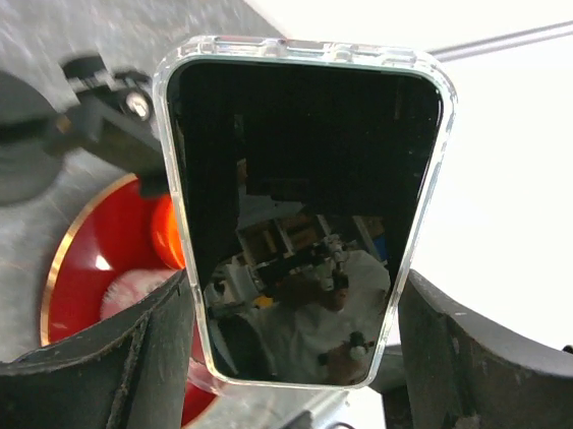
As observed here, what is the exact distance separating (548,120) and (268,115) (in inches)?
34.18

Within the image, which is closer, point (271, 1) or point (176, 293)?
point (176, 293)

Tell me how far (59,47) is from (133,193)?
0.501 ft

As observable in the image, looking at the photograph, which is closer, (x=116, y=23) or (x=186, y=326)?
(x=186, y=326)

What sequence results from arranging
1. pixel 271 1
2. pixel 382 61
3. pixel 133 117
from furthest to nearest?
1. pixel 271 1
2. pixel 133 117
3. pixel 382 61

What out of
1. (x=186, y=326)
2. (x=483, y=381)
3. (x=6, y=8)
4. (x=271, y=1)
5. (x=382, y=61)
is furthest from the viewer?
(x=271, y=1)

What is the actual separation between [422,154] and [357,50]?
0.032 m

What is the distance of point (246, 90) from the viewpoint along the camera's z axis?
0.099 meters

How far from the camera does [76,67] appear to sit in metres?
0.243

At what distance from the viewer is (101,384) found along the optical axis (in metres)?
0.067

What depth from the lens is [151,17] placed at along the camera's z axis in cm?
48.4

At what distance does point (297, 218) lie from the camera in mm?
124

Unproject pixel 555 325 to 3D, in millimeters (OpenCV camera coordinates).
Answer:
(524, 217, 742)

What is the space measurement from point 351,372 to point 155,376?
9.7 centimetres

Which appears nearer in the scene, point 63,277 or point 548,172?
point 63,277

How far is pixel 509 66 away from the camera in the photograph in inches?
32.07

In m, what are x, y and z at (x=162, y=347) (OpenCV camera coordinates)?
(-0.029, 0.031, 0.094)

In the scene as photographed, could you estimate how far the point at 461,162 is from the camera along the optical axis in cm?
84.5

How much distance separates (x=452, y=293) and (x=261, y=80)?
0.846 meters

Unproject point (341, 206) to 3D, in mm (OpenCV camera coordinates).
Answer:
(17, -2, 120)

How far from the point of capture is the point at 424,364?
98 mm

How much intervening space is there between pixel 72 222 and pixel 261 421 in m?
0.445

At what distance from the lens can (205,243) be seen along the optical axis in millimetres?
131
